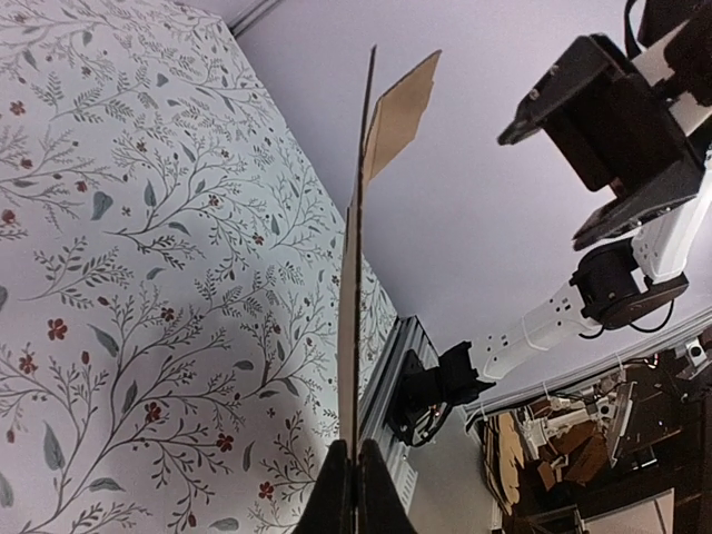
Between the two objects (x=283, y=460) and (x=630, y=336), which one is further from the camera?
(x=630, y=336)

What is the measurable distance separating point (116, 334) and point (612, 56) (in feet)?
1.240

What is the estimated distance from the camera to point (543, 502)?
3.266 m

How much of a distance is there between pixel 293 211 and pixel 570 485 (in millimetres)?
4802

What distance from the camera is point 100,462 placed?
195 mm

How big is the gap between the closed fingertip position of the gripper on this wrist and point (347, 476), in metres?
0.018

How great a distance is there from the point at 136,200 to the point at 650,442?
17.986ft

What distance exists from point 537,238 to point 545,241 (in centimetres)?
1.8

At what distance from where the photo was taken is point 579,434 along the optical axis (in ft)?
11.207

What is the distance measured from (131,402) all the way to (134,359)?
3.4cm

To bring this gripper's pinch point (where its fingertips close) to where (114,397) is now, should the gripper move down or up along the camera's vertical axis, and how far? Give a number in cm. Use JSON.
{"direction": "down", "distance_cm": 4.8}

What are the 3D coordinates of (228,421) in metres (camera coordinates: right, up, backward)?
(-0.112, -0.144, -0.308)

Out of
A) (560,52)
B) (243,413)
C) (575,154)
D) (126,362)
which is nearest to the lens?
(575,154)

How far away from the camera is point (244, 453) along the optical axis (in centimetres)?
30.5

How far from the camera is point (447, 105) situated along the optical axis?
64.1 centimetres

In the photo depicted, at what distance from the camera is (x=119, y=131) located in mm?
326

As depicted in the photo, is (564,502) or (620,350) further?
(564,502)

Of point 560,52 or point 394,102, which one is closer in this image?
point 394,102

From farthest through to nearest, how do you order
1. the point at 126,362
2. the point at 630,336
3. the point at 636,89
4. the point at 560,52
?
1. the point at 630,336
2. the point at 560,52
3. the point at 126,362
4. the point at 636,89

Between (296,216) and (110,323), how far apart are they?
35.0 centimetres

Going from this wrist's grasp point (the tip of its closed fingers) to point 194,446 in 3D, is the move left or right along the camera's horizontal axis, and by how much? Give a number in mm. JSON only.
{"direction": "left", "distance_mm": 130}

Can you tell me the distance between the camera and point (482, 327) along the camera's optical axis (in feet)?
2.522

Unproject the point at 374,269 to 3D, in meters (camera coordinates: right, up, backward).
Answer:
(0.044, -0.019, -0.786)

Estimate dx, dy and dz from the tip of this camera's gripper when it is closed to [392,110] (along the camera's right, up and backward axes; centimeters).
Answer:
(1.8, 12.2, -7.4)

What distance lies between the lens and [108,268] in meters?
0.268

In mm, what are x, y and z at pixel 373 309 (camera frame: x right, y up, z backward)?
(35, -85, -653)

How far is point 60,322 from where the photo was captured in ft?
0.703
